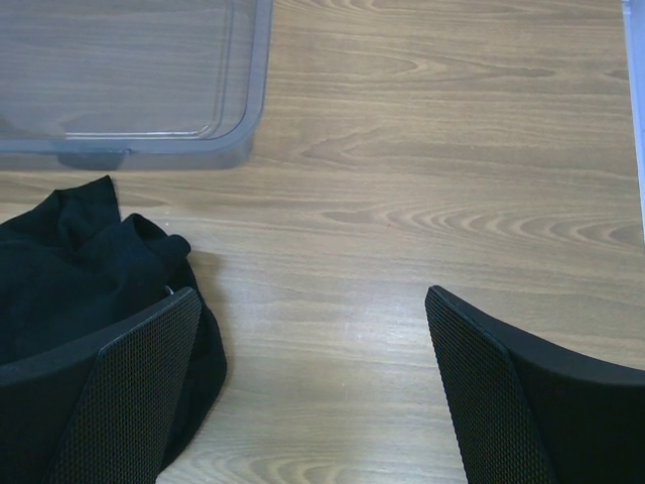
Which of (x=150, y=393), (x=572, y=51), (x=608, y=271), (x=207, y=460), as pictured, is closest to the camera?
(x=150, y=393)

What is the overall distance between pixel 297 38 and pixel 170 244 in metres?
0.251

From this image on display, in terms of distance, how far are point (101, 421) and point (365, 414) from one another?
10.12 inches

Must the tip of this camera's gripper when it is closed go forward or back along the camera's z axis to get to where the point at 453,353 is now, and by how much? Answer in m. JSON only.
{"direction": "back", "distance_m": 0.029}

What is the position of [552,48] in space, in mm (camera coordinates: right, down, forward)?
(231, -199, 399)

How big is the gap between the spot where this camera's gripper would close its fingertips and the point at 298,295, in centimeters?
19.0

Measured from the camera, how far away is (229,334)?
329 mm

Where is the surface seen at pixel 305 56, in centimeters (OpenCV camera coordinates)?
(-1.9, -19.0, 40.1)

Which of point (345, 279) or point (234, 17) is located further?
point (234, 17)

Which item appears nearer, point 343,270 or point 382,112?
point 343,270

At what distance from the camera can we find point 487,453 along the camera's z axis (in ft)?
0.315

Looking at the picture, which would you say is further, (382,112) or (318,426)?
(382,112)

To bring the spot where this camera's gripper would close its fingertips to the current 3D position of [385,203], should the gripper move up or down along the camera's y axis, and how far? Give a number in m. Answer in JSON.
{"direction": "up", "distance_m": 0.057}

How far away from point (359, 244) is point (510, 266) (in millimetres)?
131

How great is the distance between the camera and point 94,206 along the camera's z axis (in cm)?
36.0

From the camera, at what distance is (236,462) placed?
0.997 ft

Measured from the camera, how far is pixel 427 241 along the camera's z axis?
1.141ft

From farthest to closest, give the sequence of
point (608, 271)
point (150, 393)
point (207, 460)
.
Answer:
point (608, 271), point (207, 460), point (150, 393)

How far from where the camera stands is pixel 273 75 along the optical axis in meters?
0.395

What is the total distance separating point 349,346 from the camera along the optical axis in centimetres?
32.6

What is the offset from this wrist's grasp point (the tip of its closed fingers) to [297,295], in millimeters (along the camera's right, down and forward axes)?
(-17, 24, 188)

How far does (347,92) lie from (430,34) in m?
0.111

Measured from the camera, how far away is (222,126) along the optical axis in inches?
15.00

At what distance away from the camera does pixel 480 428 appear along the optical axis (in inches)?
3.94

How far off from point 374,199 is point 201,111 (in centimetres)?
18.9

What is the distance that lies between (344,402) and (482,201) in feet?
0.693

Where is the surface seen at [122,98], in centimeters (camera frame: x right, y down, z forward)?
(-20.0, -14.5, 39.1)
